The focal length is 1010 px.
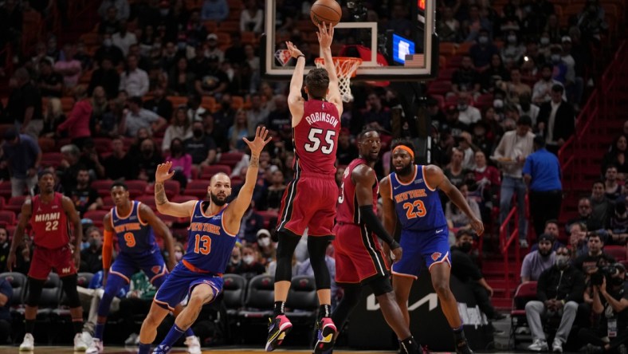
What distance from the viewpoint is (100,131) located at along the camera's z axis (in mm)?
20906

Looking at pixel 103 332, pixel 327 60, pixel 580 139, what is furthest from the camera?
pixel 580 139

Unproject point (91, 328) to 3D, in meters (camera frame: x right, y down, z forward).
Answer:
(-3.16, 2.14, 14.41)

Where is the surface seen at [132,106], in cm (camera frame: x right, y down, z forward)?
(-370, -144, 2072)

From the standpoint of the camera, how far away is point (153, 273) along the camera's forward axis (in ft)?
44.5

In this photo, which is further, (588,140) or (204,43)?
(204,43)

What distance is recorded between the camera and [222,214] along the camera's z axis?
417 inches

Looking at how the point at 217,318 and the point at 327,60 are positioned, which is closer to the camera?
the point at 327,60

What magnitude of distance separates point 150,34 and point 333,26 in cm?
1332

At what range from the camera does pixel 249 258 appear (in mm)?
16016

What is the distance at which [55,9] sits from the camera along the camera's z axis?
24734 mm

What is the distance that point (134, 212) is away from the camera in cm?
1354

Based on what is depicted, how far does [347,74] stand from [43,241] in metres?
5.29

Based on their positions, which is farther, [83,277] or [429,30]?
[83,277]

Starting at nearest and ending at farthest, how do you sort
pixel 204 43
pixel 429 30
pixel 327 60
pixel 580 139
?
pixel 327 60
pixel 429 30
pixel 580 139
pixel 204 43

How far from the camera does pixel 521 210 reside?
1673 centimetres

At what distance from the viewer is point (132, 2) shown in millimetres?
24406

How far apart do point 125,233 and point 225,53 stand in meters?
9.10

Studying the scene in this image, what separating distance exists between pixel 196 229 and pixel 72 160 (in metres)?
9.40

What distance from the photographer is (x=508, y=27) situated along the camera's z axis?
20.7m

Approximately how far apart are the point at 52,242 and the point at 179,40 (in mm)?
9263

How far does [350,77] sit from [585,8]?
401 inches

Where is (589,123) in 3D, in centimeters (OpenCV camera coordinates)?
(508, -98, 1872)
